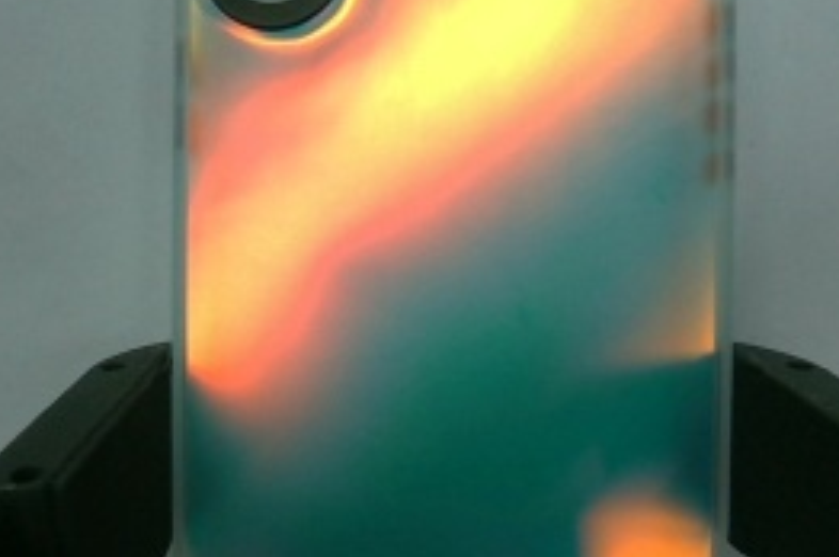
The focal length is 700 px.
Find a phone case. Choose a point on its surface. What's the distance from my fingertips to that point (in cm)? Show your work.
Where the fingertips would meet: pixel (446, 379), depth ~ 11.4 cm
Phone case: pixel (456, 155), depth ~ 8.2 cm
Ahead = object depth - fingertip depth = 8.2 - 11.4 = -3.2 cm
Right of the fingertips ~ -0.2 cm
Down from the fingertips ~ -2.8 cm
Distance = sqrt(ahead**2 + right**2 + down**2) = sqrt((-3.2)**2 + (-0.2)**2 + (-2.8)**2) = 4.3 cm
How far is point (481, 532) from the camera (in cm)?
8.2
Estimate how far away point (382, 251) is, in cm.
8.2
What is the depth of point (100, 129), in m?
0.103
